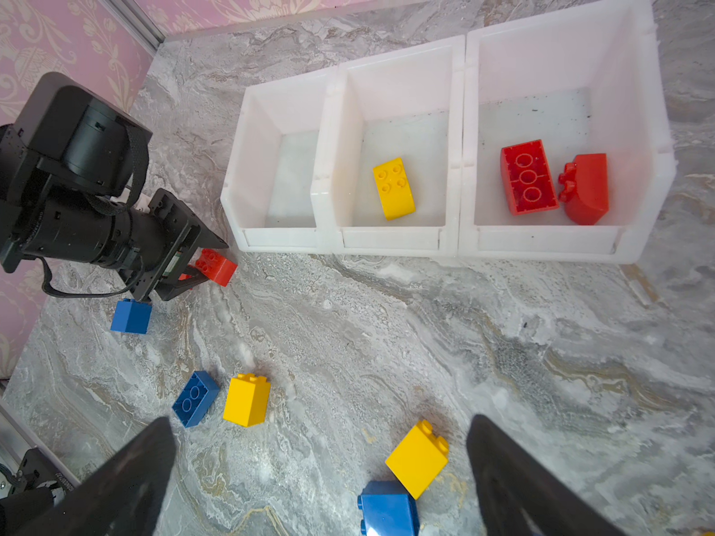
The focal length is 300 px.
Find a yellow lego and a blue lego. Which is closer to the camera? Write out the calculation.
Yellow lego: at (418, 460), depth: about 23.8 cm
Blue lego: at (200, 391), depth: about 34.6 cm
Comparison: 23.8 < 34.6
Closer: yellow lego
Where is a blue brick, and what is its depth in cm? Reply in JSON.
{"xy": [132, 313], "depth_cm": 41.5}
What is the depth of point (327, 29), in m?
0.455
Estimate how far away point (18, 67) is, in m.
0.517
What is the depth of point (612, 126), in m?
0.241
